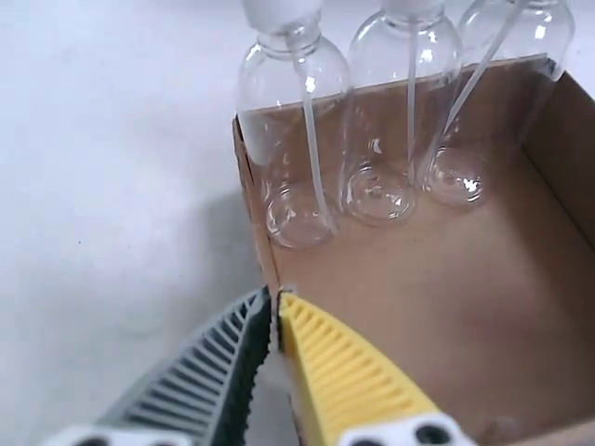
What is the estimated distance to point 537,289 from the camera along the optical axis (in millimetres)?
172

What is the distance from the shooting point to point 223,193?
20.0cm

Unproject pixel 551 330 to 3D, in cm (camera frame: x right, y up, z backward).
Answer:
(10.2, -4.3, -16.5)

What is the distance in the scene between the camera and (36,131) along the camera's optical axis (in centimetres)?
21.6

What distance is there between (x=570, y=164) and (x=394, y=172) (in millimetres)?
73

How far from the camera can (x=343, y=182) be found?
0.194 meters

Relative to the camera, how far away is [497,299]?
0.557ft

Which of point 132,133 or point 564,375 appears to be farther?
point 132,133

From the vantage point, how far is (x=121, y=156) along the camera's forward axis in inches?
8.24

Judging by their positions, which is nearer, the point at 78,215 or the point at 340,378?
the point at 340,378

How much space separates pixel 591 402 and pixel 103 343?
180 millimetres

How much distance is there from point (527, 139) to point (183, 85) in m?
0.178

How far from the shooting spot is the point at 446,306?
0.168 metres

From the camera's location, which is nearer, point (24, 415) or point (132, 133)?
point (24, 415)

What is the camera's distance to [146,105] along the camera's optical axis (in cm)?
22.5

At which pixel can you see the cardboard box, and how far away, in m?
[465,297], 0.170 m

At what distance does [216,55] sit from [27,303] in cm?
16.0

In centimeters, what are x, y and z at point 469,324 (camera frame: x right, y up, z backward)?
(6.9, -4.0, -16.3)
